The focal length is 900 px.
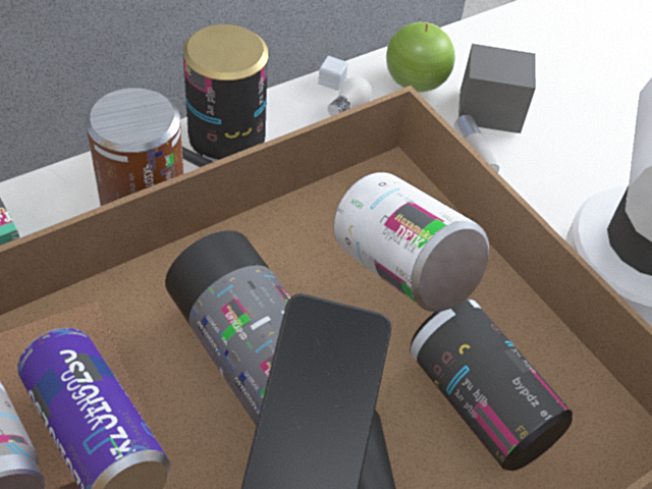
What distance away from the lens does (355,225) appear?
2.276 feet

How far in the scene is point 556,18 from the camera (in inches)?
40.98

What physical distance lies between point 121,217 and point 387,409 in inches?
10.23

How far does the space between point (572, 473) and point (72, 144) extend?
909 millimetres

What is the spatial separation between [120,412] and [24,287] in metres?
0.198

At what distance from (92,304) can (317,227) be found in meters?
0.213

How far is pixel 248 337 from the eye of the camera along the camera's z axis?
0.646m

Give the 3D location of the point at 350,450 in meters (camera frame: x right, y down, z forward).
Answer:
(0.016, 0.136, 0.591)

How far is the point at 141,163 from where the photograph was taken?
0.720 metres

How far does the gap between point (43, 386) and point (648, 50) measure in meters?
0.764

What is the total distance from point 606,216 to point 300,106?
0.321m

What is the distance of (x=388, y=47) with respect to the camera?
916 millimetres

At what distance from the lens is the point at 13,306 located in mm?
728

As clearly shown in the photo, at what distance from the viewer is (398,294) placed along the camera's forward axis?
0.769 m

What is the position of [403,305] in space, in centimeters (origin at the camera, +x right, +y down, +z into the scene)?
(6.6, 5.1, 76.2)

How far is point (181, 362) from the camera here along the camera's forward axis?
0.712 meters

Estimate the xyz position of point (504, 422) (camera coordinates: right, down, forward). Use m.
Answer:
(0.127, 0.126, 0.635)

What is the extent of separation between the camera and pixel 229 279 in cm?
67.2
